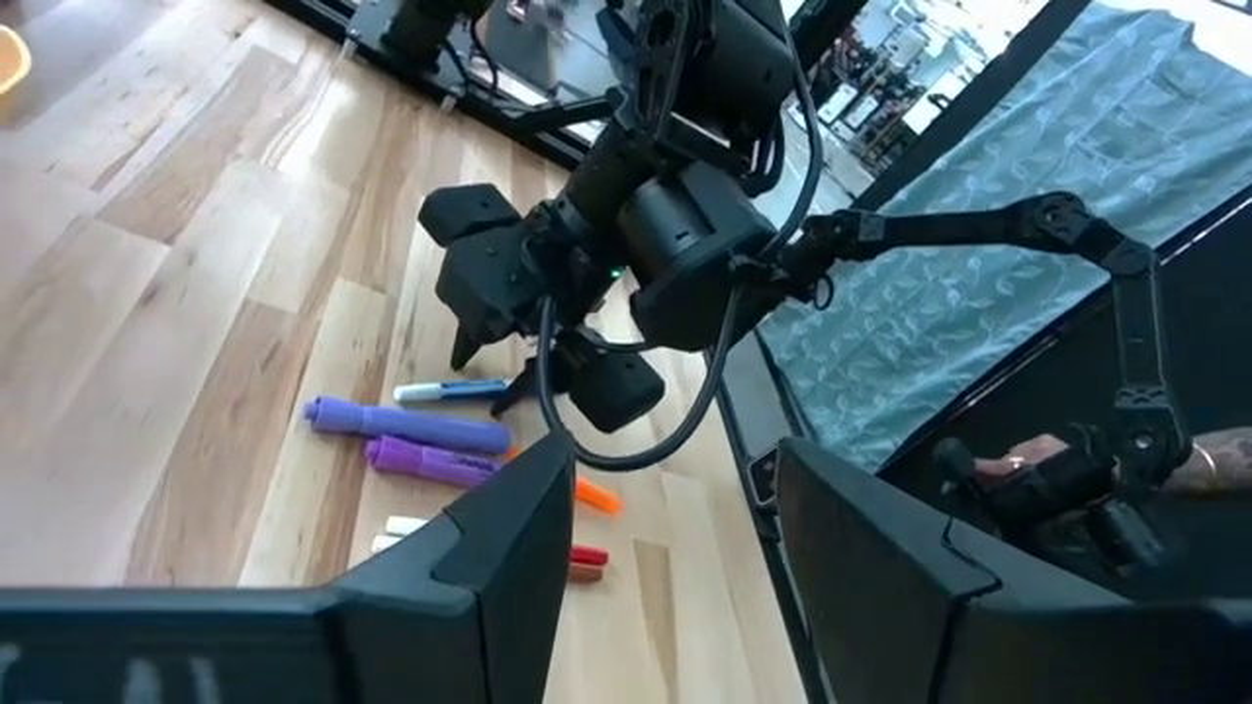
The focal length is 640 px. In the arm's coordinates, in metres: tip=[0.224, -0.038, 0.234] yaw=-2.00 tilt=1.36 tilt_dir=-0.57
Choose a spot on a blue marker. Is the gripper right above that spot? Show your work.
Blue marker: at (441, 390)
Going straight down, the gripper lands: below the image
Gap right in the image ≈ -0.018 m
Gap up in the image ≈ 0.243 m
Image right, in the arm's axes = (cos(yaw), sin(yaw)) = (cos(-2.00), sin(-2.00)) = (-0.416, -0.909)
Image up, in the arm's axes = (-sin(yaw), cos(yaw)) = (0.909, -0.416)
Move = gap right × image right + gap up × image up = -0.018 × (-0.416, -0.909) + 0.243 × (0.909, -0.416) = (0.228, -0.085) m
New position = tip + move = (0.224, -0.038) + (0.228, -0.085) = (0.452, -0.123) m
Distance to move = √(0.228² + (-0.085)²) = 0.243 m
Lined up (within 0.02 m)? 0.243 ≥ 0.02, so no
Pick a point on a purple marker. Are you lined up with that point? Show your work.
Purple marker: at (337, 417)
Going straight down, the gripper lands: below the image
Gap right in the image ≈ -0.064 m
Gap up in the image ≈ 0.185 m
Image right, in the arm's axes = (cos(yaw), sin(yaw)) = (cos(-2.00), sin(-2.00)) = (-0.416, -0.909)
Image up, in the arm's axes = (-sin(yaw), cos(yaw)) = (0.909, -0.416)
Move = gap right × image right + gap up × image up = -0.064 × (-0.416, -0.909) + 0.185 × (0.909, -0.416) = (0.195, -0.019) m
New position = tip + move = (0.224, -0.038) + (0.195, -0.019) = (0.419, -0.057) m
Distance to move = √(0.195² + (-0.019)²) = 0.196 m
Lined up (within 0.02 m)? 0.196 ≥ 0.02, so no
